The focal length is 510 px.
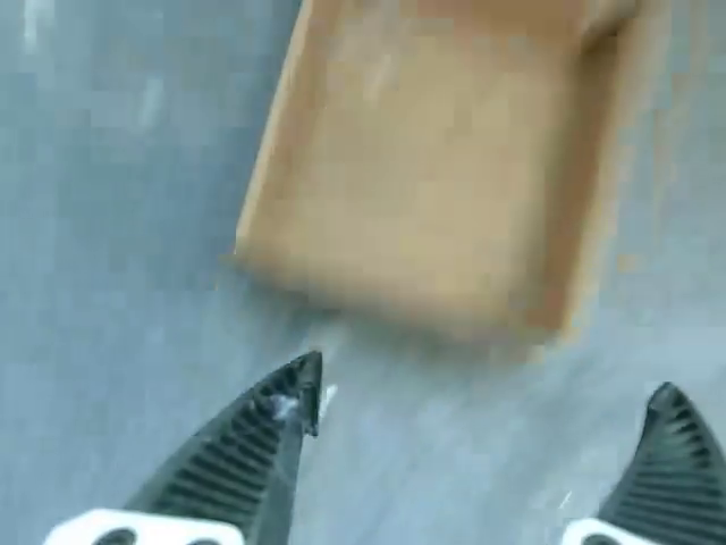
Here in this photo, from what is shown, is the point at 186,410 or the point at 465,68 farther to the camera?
the point at 465,68

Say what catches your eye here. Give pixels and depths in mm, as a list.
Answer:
- box [431,172]: 262 mm

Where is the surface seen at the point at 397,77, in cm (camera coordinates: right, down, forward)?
(1.1, -10.1, 26.6)

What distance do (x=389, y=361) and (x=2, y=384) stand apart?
0.19 meters

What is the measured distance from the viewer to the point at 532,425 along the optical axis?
249 mm

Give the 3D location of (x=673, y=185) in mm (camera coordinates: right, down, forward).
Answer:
(153, -45, 265)

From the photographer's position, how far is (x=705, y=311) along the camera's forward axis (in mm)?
258

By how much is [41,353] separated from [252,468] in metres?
0.21

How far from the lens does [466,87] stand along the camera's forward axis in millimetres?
266

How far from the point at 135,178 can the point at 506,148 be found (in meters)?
0.19

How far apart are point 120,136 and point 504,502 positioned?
0.857 ft

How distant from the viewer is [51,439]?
24.3cm

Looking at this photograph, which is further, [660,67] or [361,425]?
[660,67]

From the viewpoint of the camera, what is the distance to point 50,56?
263 millimetres

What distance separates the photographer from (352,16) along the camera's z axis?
0.26 m

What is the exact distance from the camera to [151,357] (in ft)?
0.82

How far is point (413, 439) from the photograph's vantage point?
0.25 m
